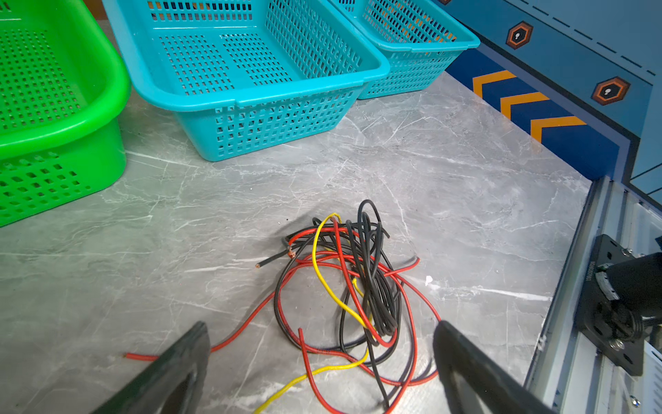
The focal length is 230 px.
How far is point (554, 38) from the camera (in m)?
0.46
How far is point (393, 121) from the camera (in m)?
0.40
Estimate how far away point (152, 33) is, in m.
0.37
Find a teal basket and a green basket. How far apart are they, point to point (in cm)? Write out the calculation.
Teal basket: pixel (260, 71), depth ≈ 38.4 cm
Green basket: pixel (65, 89), depth ≈ 27.3 cm
Offset across the image ≈ 21.6 cm
Depth offset = 38.4 - 27.3 = 11.1 cm
Distance = √(offset across the image² + depth offset²) = √(21.6² + 11.1²) = 24.3 cm
